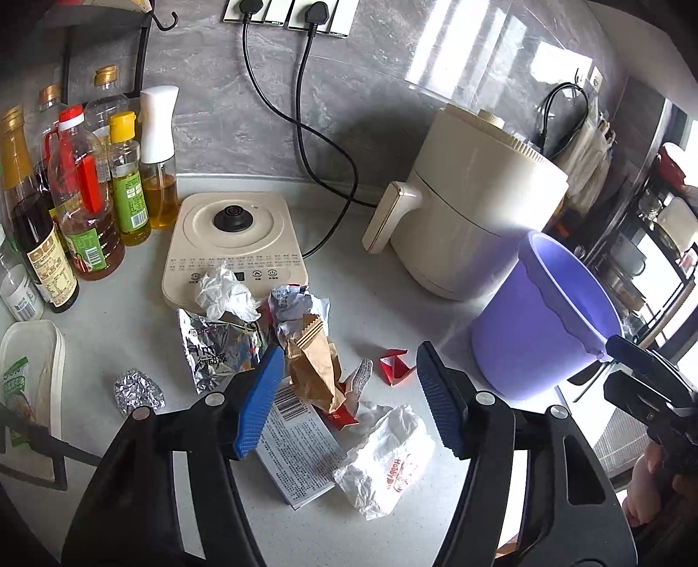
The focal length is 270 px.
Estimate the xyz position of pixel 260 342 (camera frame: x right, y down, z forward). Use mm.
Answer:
(-81, 58, 234)

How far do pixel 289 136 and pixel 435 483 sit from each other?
1.605ft

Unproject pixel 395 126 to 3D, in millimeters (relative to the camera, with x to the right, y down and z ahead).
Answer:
(79, -260, 397)

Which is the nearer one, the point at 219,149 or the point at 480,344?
the point at 480,344

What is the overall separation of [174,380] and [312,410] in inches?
5.30

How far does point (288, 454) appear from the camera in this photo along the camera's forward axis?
0.570 ft

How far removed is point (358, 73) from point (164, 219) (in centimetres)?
36.2

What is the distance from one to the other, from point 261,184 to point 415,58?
0.328m

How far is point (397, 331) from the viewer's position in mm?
325

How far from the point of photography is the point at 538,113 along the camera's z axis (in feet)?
1.323

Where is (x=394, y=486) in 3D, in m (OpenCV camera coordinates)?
(0.041, 0.186, 0.187)

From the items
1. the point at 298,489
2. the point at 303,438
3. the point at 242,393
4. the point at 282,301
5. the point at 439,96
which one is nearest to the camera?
the point at 242,393

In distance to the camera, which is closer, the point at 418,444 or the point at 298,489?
the point at 298,489

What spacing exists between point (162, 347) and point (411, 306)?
31.3cm

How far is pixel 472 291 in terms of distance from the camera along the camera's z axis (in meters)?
0.374

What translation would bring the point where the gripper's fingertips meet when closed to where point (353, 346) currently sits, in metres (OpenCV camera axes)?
(0.006, 0.040, 0.161)

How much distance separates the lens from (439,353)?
0.316 meters

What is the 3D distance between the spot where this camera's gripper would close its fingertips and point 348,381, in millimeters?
116

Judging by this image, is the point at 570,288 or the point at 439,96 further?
the point at 439,96

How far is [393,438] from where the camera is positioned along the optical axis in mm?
202

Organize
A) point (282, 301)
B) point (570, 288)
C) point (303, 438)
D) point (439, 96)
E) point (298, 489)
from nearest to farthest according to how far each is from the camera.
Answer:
point (298, 489) < point (303, 438) < point (282, 301) < point (570, 288) < point (439, 96)

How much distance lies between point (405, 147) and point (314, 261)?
0.871ft

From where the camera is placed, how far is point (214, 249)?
0.968 ft

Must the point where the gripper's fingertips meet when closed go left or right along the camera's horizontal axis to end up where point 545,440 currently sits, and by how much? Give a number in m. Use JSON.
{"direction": "right", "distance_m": 0.056}

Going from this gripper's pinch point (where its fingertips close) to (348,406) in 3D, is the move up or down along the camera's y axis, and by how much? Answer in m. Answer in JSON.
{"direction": "down", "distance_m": 0.079}

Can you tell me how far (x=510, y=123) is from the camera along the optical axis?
0.422 metres

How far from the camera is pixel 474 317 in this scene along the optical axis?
0.384 meters
